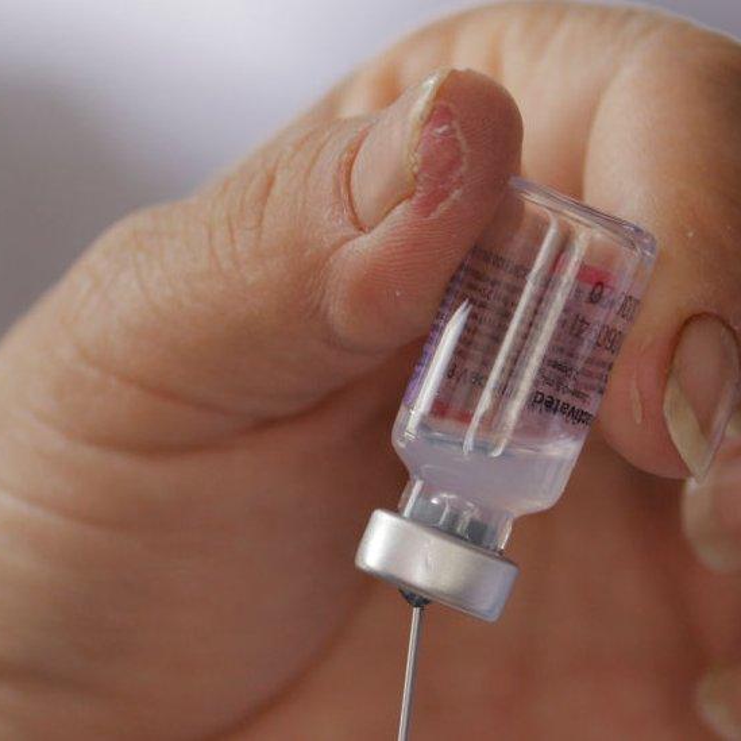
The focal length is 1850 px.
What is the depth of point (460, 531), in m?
0.156
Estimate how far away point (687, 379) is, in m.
0.152
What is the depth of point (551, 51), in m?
0.194
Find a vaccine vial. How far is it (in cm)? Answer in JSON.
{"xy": [506, 393], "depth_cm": 15.3}
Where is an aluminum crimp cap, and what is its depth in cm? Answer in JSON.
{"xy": [436, 564], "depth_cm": 15.2}
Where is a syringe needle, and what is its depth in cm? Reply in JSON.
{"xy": [410, 666], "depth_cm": 16.0}
